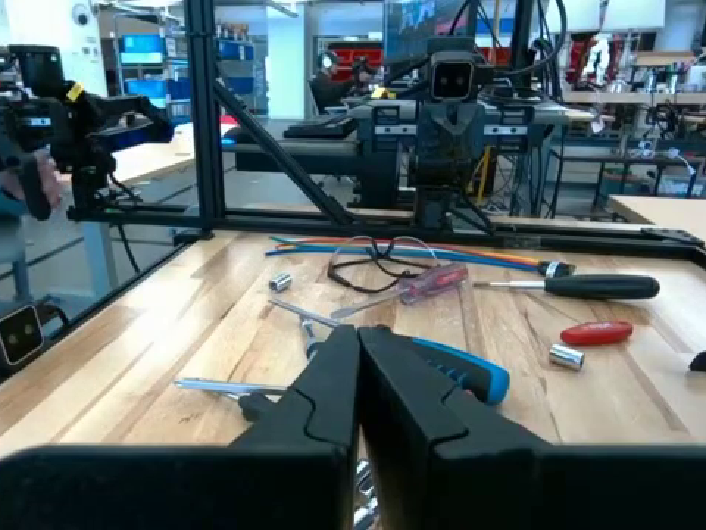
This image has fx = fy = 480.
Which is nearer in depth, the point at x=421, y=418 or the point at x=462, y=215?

point at x=421, y=418

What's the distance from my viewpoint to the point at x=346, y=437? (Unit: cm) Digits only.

6.1

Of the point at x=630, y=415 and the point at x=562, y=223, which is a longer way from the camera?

point at x=562, y=223

